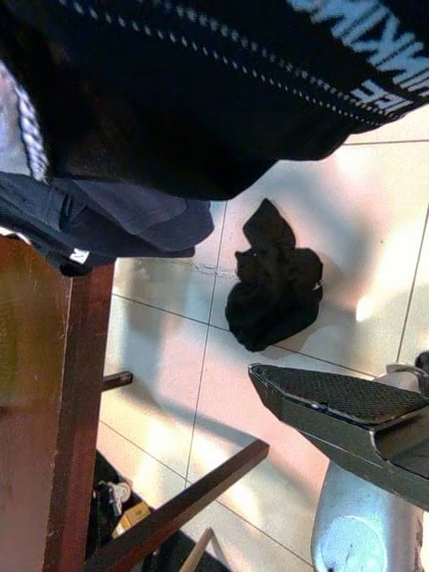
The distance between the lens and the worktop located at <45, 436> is 19.1in.
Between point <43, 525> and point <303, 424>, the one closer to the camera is point <303, 424>.
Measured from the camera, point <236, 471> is 34.6in away.
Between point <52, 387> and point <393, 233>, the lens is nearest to point <52, 387>.
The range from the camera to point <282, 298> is 36.1in.
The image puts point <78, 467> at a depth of 19.8in.
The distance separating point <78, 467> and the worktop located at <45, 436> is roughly 2.6in.
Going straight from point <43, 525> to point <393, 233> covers 32.5in.
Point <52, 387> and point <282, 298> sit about 23.6in from each other.
